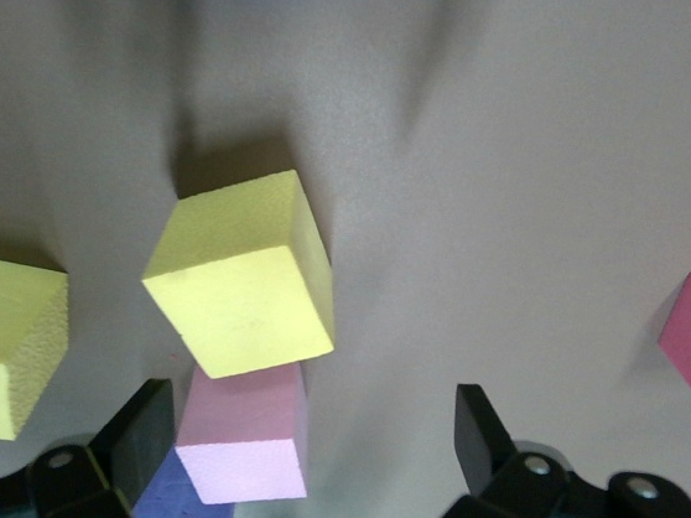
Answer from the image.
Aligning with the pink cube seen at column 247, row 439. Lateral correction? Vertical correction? Left 40 mm; down 52 mm
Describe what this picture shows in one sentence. Yellow, pink and blue foam-like blocks sit on a plain grey surface, with a black gripper's two fingers reaching in from the bottom edge.
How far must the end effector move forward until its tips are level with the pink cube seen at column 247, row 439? Around 73 mm
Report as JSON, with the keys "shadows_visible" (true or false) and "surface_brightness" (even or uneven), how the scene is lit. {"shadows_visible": true, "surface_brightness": "uneven"}
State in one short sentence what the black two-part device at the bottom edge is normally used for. It is normally used to grasp and hold objects.
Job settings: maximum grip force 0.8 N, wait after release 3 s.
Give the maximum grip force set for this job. 0.8 N
